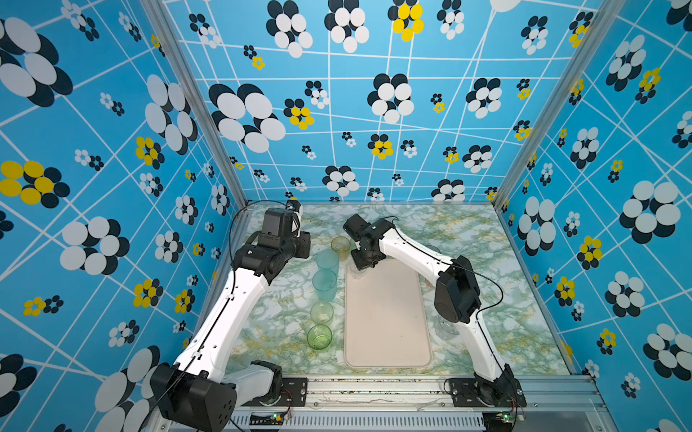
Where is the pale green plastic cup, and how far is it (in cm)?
(321, 312), 89.7 cm
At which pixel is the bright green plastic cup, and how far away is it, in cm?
(319, 337), 85.3 cm
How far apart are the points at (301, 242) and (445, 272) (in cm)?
35.7
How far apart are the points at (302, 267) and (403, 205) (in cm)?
53.3
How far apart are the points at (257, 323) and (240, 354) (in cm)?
10.1
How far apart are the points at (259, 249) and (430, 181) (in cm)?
88.0
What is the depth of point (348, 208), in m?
1.221
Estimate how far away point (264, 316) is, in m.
0.902
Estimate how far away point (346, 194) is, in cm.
123.7
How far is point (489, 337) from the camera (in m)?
0.624
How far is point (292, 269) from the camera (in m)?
1.016
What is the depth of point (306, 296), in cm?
94.4
